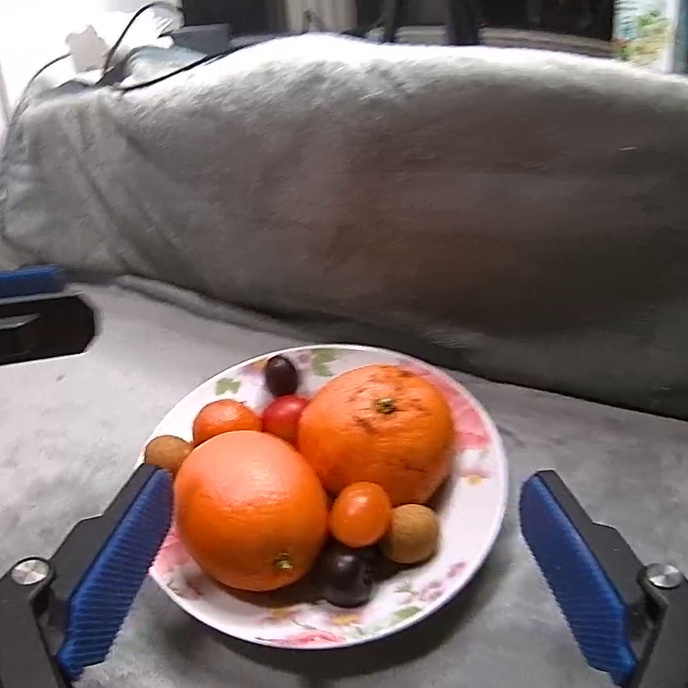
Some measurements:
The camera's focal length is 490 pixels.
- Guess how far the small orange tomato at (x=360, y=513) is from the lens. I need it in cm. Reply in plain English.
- The small orange tomato at (x=360, y=513) lies at roughly 17.7 cm from the camera.
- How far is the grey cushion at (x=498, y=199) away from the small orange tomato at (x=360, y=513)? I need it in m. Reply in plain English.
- A straight line from the grey cushion at (x=498, y=199) to the small orange tomato at (x=360, y=513) would be 0.165 m long.
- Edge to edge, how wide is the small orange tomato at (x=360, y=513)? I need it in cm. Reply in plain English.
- The small orange tomato at (x=360, y=513) has a width of 2.4 cm.
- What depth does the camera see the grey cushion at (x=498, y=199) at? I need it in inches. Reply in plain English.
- The distance between the lens and the grey cushion at (x=498, y=199) is 9.1 in.
